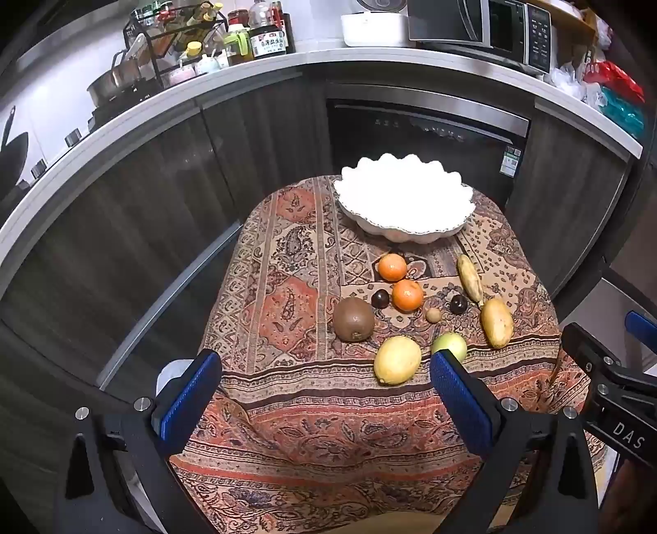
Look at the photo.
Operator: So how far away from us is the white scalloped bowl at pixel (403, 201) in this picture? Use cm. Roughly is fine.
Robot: around 52 centimeters
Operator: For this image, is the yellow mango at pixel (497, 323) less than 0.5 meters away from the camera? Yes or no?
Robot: yes
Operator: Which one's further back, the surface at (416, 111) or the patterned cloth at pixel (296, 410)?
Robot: the surface at (416, 111)
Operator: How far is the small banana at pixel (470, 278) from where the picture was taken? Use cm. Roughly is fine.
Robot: around 36 centimeters
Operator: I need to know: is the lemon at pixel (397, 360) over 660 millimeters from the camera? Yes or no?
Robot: no
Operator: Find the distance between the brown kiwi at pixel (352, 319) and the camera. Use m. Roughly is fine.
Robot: around 0.32 meters
